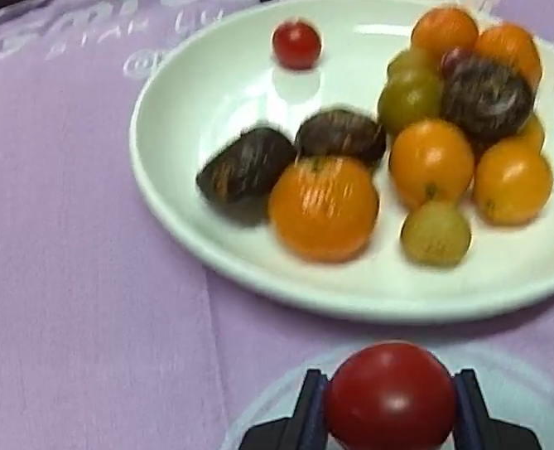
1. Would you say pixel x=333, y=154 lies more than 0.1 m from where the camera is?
yes
